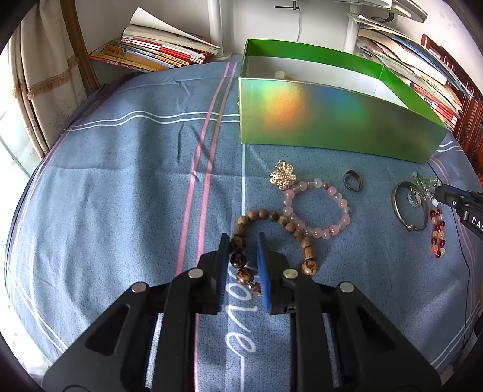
To put the gold flower charm near (284,177) at the shiny green box near (297,112), which way in the frame must it move? Answer with up or down. up
Is the gold flower charm near (284,177) too wide to fit in a gripper that opens to 0.8 centimeters? Reply YES or NO. YES
